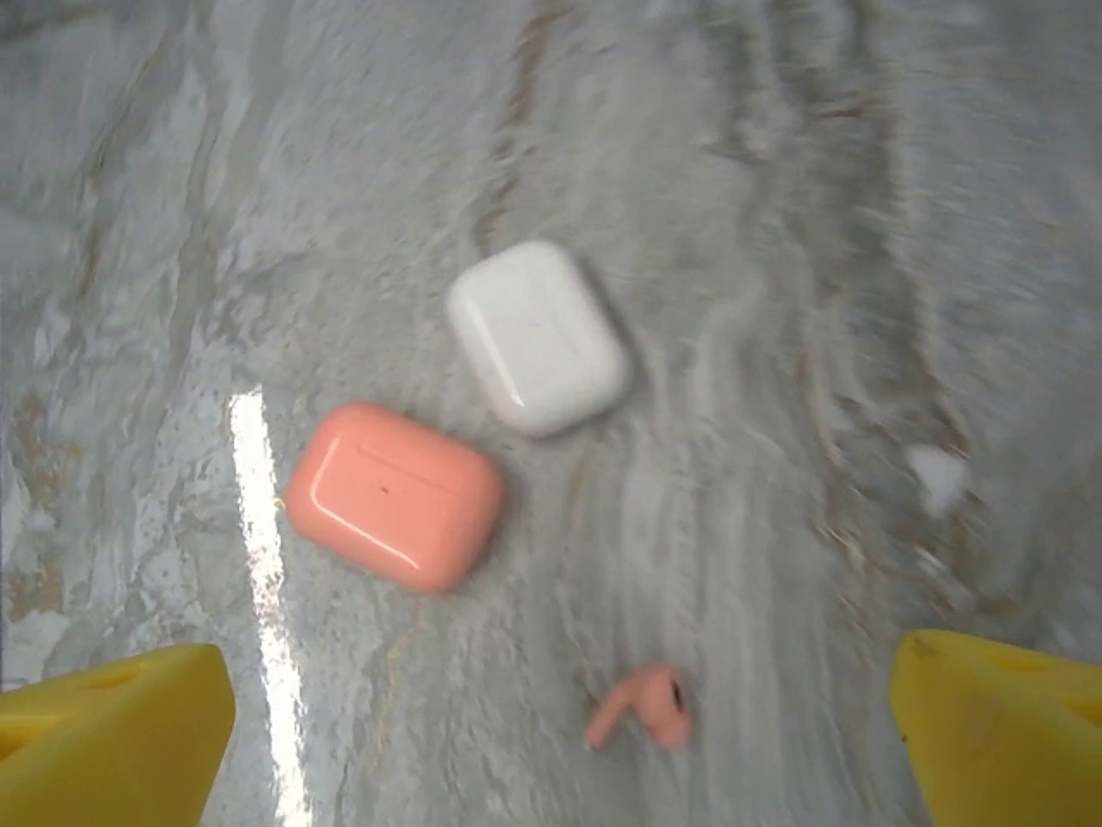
### Is the rounded-square orange-red charging case at (391,498) over 10 cm across?
No.

### The rounded-square orange-red charging case at (391,498) doesn't move. Which way, right or left, does the grey marbled worktop at (775,209) need to travel in the image to reach it?
left

### hey, in this photo is the rounded-square orange-red charging case at (391,498) on the left or right side of the tiny orange-red bent plastic earbud at (637,708)?
left

### Considering only the vertical axis of the image, is the rounded-square orange-red charging case at (391,498) down or up from the glossy white rounded-square case at (536,335)?
down

### Which side of the grey marbled worktop at (775,209) is the glossy white rounded-square case at (536,335) on in the image, left or right?
left

### Is the width of the glossy white rounded-square case at (536,335) under 3 cm?
No.

### In the image, going from the rounded-square orange-red charging case at (391,498) to the tiny orange-red bent plastic earbud at (637,708), is the direction up or down?
down

